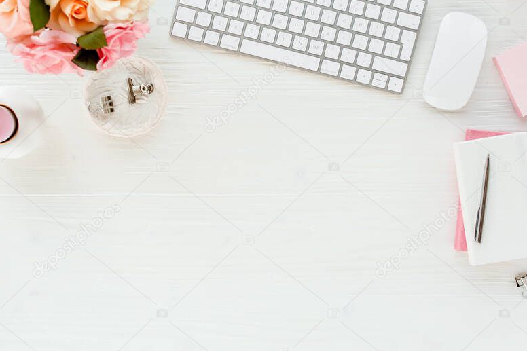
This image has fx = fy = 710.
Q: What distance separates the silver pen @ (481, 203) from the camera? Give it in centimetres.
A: The depth is 82.1 centimetres.
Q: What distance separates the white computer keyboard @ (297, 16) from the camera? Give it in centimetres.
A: The depth is 83.2 centimetres.
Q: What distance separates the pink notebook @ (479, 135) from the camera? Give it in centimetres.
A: The depth is 83.2 centimetres.
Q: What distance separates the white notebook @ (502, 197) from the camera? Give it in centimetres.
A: The depth is 82.1 centimetres.
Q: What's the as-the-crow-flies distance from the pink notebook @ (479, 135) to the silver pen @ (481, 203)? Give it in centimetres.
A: Straight line: 7.9 centimetres.
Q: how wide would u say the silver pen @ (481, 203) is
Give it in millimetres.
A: It's about 8 millimetres across.
